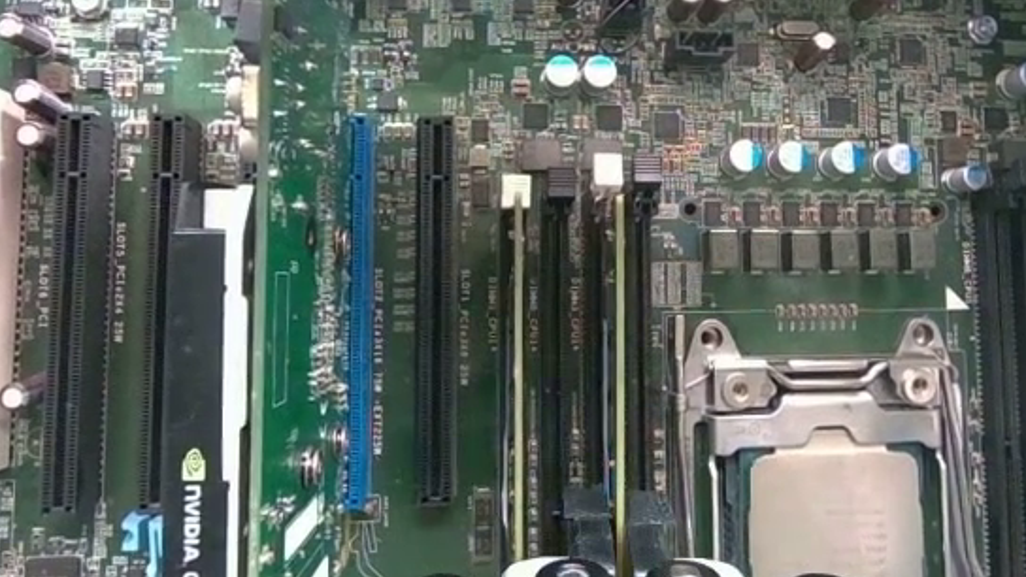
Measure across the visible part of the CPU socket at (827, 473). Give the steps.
Real size ≈ 7.4 cm
Endpoints: (681, 473), (968, 473)
Apparent size = 968 − 681 = 287 px
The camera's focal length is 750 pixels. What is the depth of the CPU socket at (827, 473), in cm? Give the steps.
Depth = focal length × real size ÷ apparent size = 750 × 7.4 ÷ 287 = 19.3 cm
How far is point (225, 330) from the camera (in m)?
0.110
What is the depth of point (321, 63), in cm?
14.0
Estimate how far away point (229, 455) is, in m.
0.109
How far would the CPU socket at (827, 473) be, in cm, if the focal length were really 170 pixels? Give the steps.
Depth = focal length × real size ÷ apparent size = 170 × 7.4 ÷ 287 = 4.4 cm
